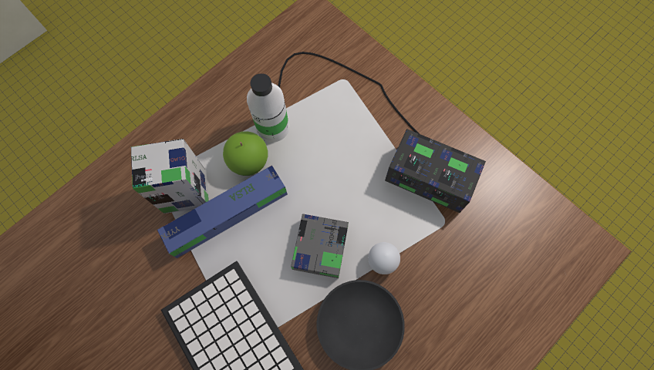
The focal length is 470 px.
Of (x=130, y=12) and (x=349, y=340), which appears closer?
(x=349, y=340)

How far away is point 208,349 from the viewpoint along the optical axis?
676 millimetres

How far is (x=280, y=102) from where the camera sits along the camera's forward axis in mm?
707

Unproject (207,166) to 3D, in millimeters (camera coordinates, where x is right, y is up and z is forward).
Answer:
(-197, 30, 786)

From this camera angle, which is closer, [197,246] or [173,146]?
[173,146]

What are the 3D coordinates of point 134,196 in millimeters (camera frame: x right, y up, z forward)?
(-314, -18, 773)

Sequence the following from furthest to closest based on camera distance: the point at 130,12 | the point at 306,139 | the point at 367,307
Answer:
the point at 130,12
the point at 306,139
the point at 367,307

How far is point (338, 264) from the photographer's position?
0.701 metres

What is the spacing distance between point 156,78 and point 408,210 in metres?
1.189

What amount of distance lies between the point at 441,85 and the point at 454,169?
95.5 cm

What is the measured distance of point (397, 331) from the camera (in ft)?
2.233

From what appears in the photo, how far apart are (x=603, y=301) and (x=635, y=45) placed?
899 mm

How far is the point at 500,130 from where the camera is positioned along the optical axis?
5.039 feet

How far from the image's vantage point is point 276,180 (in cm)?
73.4

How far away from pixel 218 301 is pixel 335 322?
0.174 m

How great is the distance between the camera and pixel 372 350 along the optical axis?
683 mm

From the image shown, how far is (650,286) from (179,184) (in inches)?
54.03

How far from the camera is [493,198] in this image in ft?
2.503

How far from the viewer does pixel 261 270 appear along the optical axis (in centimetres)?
72.8

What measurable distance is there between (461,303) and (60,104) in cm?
147.5

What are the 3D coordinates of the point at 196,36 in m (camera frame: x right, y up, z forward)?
(-0.461, 0.523, 1.673)

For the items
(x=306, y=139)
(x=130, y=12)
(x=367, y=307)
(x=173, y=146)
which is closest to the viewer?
(x=173, y=146)

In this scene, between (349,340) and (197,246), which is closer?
(349,340)
